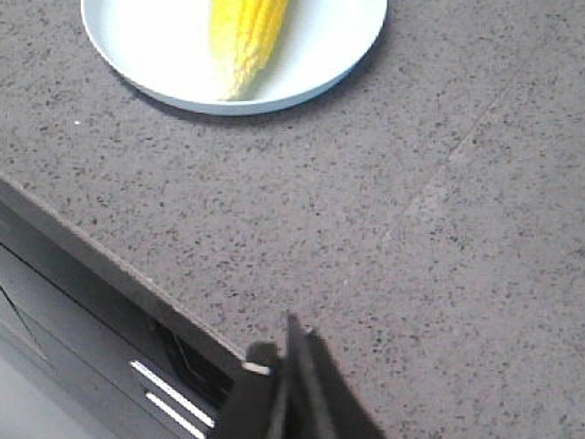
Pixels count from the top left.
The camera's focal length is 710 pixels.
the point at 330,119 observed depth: 40.6 centimetres.
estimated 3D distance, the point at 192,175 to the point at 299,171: 5.8 centimetres.
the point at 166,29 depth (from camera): 43.9 centimetres.
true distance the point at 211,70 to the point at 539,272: 20.4 centimetres.
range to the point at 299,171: 38.5 centimetres.
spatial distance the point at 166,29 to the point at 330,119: 12.1 centimetres.
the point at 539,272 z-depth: 35.6 centimetres.
